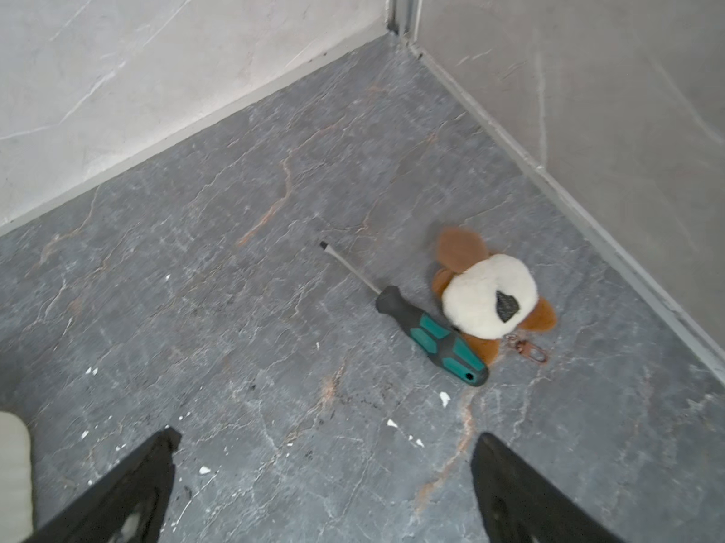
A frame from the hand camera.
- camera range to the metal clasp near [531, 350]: 28 centimetres
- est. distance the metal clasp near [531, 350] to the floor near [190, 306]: 32 centimetres
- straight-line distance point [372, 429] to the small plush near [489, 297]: 14 centimetres
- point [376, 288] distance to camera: 29 centimetres
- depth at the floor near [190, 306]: 30 centimetres
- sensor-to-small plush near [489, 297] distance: 25 centimetres
